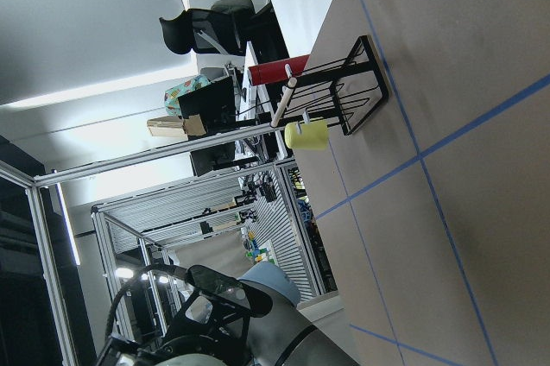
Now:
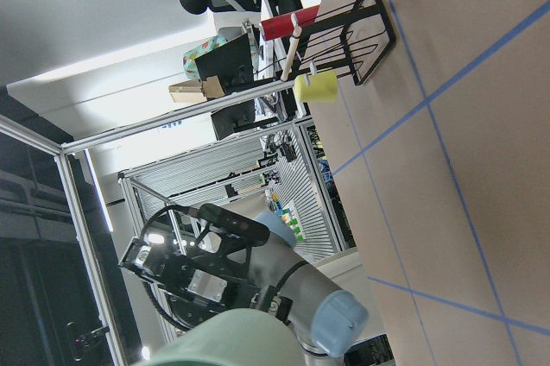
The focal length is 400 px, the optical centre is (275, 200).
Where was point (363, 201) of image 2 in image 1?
[347, 248]
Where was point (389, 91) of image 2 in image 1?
[380, 143]
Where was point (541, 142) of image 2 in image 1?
out of view
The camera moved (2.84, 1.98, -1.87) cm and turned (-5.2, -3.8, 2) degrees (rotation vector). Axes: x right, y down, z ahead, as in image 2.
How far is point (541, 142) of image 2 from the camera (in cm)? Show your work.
In image 1: out of view, so can't triangulate
Depth ~ 43.2 cm
